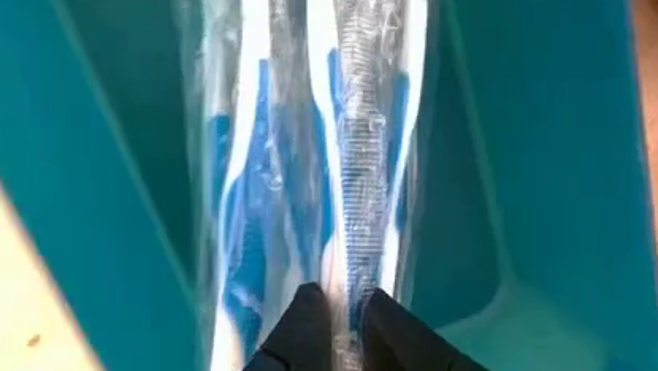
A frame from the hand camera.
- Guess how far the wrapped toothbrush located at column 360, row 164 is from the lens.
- 9.9cm.
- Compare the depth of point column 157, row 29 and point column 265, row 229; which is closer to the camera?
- Point column 265, row 229.
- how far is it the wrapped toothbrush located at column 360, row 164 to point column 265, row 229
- 2.4cm.
